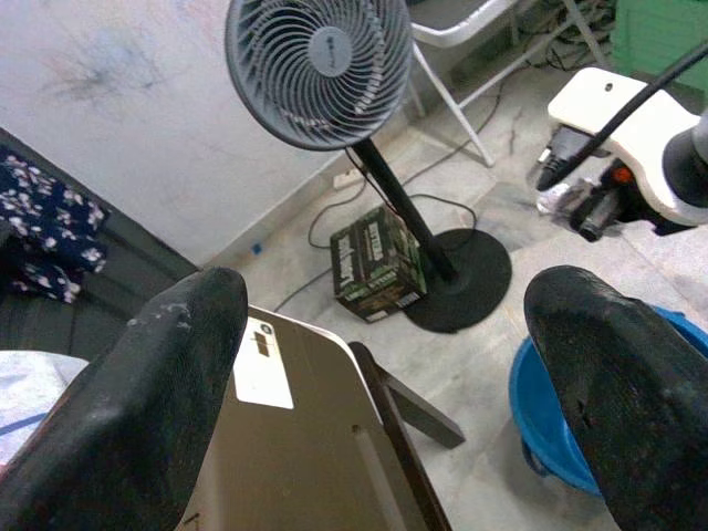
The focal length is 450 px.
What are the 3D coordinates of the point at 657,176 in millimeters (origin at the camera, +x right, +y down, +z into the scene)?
(173, -51, 256)

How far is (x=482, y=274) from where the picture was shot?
1.050 metres

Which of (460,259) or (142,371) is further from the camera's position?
(460,259)

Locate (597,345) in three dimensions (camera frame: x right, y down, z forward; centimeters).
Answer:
(4.0, 1.3, 7.5)

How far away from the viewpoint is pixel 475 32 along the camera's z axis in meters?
1.007

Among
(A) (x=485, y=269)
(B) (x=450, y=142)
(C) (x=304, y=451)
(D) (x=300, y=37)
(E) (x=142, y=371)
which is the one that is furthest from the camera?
(B) (x=450, y=142)

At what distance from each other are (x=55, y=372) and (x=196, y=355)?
1.237 ft

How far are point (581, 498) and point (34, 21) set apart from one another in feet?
4.978

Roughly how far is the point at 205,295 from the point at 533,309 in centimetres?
7.1

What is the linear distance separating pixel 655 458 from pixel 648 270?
999mm

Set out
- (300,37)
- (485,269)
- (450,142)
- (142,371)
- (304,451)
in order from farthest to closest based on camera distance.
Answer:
(450,142) → (485,269) → (300,37) → (304,451) → (142,371)

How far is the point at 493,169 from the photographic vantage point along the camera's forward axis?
3.979 feet

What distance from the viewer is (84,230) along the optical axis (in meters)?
1.039

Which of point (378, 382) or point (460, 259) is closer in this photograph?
point (378, 382)

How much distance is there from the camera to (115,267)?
117.1 cm

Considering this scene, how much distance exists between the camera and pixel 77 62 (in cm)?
112.3

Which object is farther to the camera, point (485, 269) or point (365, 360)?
point (485, 269)

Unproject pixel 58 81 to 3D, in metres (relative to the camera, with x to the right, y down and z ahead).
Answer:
(-0.754, -0.467, 1.131)

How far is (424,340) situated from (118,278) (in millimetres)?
787

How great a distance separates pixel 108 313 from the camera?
1.039m

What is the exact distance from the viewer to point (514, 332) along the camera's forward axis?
3.156 ft

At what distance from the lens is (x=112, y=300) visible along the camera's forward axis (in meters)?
1.075
